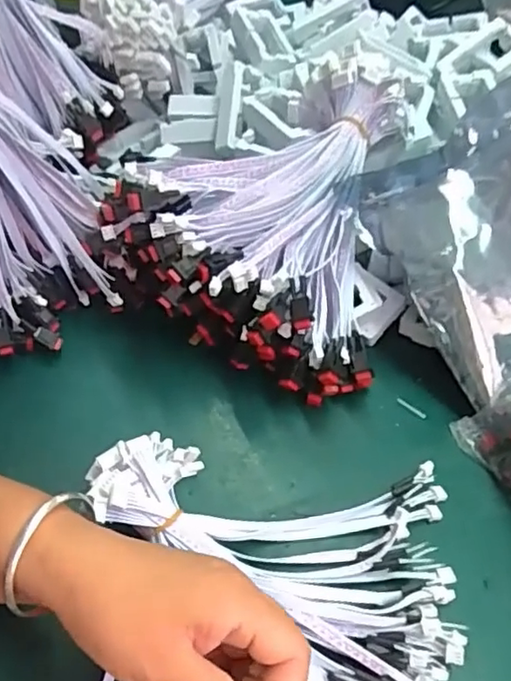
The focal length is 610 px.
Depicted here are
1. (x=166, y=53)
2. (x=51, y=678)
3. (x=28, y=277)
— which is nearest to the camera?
(x=51, y=678)

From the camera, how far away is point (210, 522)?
13.38 inches

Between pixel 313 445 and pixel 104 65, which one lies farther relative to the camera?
pixel 104 65

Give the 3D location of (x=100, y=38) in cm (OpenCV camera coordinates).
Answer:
(-13.7, -25.4, 56.2)

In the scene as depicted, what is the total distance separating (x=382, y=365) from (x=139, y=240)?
19.4 centimetres

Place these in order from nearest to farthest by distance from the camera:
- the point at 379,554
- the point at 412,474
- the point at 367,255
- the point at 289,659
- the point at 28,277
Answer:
1. the point at 289,659
2. the point at 379,554
3. the point at 412,474
4. the point at 28,277
5. the point at 367,255

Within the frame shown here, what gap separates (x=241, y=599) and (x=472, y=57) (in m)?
0.530

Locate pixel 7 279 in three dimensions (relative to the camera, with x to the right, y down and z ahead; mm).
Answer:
(-177, -42, 427)

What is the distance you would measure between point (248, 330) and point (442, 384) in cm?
15.0

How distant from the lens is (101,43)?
1.849 ft

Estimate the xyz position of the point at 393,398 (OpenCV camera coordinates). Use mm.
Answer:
(94, 43, 432)

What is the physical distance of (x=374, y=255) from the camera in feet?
1.578

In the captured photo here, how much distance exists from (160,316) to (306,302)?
122 mm

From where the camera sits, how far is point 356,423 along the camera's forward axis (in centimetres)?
42.0

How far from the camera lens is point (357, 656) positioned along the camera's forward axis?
298mm

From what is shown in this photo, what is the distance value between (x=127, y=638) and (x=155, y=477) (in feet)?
0.380

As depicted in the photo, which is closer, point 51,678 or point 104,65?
point 51,678

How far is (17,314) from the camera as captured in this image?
0.431 m

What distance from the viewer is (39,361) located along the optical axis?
1.407ft

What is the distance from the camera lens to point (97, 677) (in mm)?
284

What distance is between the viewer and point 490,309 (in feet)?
1.359

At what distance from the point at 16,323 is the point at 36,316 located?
0.016m

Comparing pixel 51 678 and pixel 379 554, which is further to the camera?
pixel 379 554
